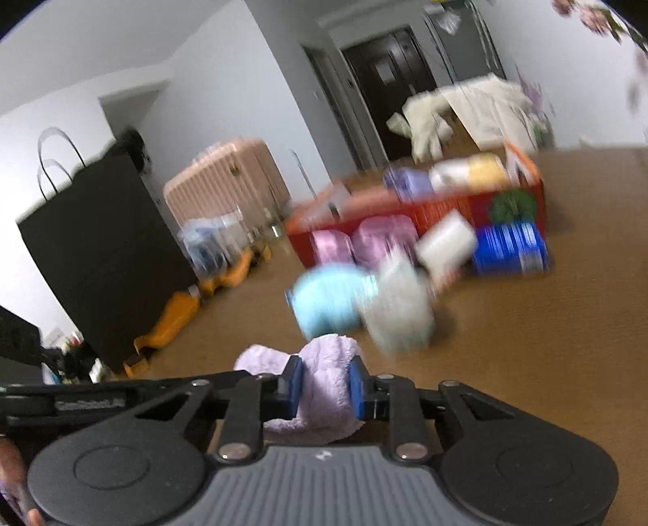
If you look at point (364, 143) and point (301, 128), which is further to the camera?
point (364, 143)

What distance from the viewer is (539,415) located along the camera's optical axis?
0.449ft

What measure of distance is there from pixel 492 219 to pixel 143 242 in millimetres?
550

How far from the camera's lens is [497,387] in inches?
6.65

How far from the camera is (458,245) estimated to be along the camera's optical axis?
0.861ft

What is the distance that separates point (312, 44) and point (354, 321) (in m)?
4.19

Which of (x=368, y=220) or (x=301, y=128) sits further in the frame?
(x=301, y=128)

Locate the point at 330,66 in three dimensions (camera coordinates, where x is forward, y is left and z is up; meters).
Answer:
(3.352, -0.062, 3.168)

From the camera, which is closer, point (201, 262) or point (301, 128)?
point (201, 262)

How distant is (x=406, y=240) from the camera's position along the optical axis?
31.3 cm

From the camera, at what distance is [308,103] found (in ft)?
8.84

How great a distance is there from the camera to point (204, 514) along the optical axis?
0.117ft

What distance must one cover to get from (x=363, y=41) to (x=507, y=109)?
13.552ft

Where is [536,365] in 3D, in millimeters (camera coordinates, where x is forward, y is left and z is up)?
(166, -145, -50)

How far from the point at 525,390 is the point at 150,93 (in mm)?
4357

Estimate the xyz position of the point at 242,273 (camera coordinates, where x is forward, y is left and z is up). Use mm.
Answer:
(532, 151, 35)

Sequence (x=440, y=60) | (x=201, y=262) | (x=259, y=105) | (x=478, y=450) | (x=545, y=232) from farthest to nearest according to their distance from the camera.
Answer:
(x=440, y=60) → (x=259, y=105) → (x=201, y=262) → (x=545, y=232) → (x=478, y=450)

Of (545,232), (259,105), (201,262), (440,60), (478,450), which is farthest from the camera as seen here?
(440,60)

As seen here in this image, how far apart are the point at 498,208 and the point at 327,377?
26.4 cm

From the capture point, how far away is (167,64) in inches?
96.16

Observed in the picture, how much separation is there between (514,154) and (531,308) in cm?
28.2

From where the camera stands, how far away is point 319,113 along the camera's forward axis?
9.455ft

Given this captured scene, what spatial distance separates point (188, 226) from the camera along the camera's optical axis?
0.67 metres
